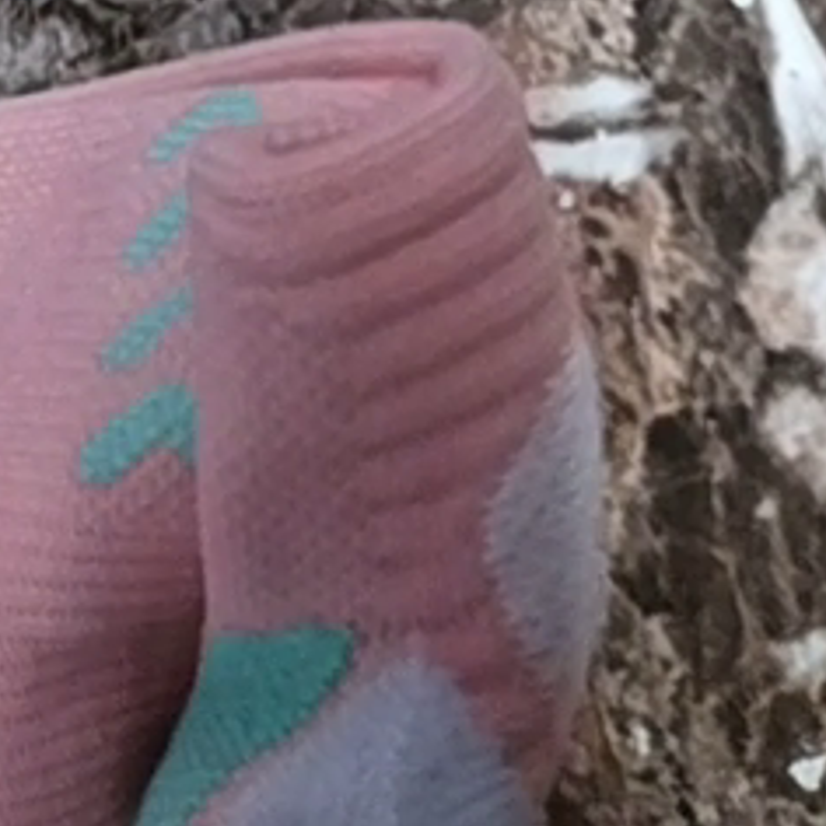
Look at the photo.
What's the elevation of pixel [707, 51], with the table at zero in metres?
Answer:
0.000
